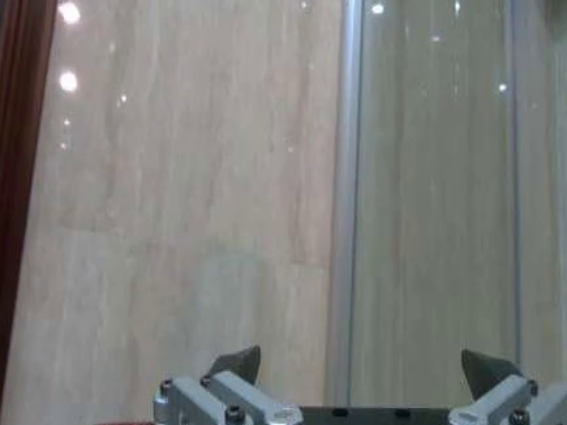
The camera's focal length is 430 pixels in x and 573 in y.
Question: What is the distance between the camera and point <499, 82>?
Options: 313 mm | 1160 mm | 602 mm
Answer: 1160 mm

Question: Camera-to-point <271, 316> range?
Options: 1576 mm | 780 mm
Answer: 780 mm

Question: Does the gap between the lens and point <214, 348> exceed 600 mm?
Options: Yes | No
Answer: Yes

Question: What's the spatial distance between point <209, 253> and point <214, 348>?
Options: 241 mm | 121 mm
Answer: 121 mm

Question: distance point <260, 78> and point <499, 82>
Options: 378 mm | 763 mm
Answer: 763 mm

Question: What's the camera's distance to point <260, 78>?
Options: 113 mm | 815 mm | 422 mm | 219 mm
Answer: 815 mm

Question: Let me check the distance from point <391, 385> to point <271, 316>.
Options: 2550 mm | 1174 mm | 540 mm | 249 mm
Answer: 249 mm

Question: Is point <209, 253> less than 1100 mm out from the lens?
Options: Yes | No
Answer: Yes

